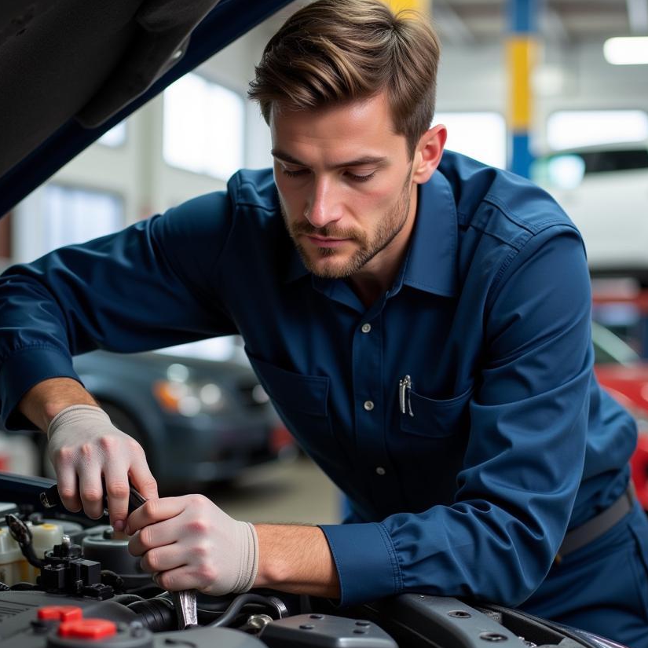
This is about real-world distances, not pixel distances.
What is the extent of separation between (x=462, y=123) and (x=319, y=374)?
40.8 feet

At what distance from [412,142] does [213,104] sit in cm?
1057

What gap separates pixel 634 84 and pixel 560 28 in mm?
1431

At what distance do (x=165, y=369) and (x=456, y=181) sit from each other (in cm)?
346

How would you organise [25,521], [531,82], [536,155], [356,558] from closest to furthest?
[356,558]
[25,521]
[531,82]
[536,155]

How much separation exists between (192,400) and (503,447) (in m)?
3.74

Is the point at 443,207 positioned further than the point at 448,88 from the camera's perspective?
No

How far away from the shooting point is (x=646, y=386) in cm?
516

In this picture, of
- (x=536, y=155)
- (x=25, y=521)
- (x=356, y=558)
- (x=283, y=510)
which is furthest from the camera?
(x=536, y=155)

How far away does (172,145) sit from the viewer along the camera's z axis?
10631mm

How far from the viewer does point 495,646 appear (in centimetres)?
97

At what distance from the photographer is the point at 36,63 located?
3.99 feet

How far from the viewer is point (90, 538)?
4.66ft

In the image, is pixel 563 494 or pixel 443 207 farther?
pixel 443 207

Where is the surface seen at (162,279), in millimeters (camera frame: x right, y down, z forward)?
(-269, -75, 1664)

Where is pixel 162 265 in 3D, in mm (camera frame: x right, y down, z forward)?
(-271, -97, 1674)

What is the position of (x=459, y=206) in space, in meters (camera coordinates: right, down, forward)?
(0.21, -0.18, 1.55)

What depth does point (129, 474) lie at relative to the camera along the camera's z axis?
1.20 m

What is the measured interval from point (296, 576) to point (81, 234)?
8.63 metres

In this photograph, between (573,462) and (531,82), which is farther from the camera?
(531,82)

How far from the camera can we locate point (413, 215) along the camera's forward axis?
60.5 inches

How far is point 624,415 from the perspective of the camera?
166cm

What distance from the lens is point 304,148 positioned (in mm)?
1319
